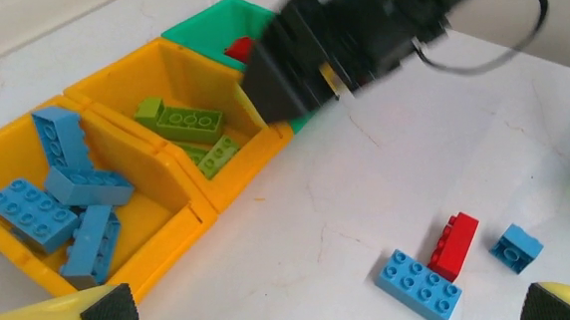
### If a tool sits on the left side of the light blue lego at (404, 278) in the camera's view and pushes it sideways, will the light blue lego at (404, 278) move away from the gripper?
yes

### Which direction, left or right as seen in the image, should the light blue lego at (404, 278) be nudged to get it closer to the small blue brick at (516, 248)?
right

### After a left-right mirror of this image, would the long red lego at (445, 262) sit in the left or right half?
left

